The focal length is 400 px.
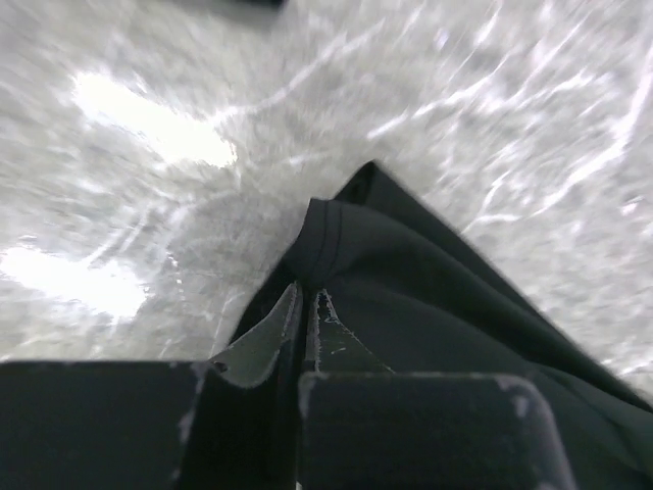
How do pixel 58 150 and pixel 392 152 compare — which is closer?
pixel 58 150

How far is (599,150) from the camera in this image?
0.254 metres

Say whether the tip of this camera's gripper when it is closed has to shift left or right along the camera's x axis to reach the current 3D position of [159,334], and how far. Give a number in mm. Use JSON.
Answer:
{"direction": "left", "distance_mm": 73}

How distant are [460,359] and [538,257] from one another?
86 millimetres

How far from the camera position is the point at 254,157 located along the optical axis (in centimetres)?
19.2

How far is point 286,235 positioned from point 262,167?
0.115 ft

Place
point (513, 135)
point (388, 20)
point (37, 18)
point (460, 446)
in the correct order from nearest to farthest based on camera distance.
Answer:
1. point (460, 446)
2. point (37, 18)
3. point (388, 20)
4. point (513, 135)

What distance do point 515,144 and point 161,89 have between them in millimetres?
195

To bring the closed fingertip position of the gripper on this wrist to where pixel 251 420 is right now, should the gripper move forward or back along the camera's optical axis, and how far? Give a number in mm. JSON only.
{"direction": "back", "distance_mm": 100}

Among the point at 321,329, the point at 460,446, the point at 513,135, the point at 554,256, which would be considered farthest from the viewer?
the point at 554,256

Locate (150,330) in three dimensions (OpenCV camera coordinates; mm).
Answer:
(-83, 39, 189)

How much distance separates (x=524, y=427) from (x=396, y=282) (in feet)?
0.598

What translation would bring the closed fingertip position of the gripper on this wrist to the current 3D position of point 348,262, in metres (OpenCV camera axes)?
(0.018, -0.010, 0.051)

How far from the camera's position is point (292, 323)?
10.5cm

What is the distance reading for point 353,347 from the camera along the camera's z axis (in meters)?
0.089

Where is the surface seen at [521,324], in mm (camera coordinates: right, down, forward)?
(117, 46, 237)

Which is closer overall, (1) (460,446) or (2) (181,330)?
(1) (460,446)

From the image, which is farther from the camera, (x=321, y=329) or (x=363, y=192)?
(x=363, y=192)

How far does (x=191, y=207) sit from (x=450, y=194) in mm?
140

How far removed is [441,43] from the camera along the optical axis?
0.212 m

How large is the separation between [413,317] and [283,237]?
8.3cm

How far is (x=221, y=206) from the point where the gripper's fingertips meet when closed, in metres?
0.071

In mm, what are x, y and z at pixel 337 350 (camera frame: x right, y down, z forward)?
(3, 22, 87)

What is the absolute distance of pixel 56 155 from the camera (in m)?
0.168

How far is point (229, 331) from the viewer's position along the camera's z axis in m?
0.200

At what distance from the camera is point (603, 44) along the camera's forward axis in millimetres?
243

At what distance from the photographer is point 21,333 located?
0.174m
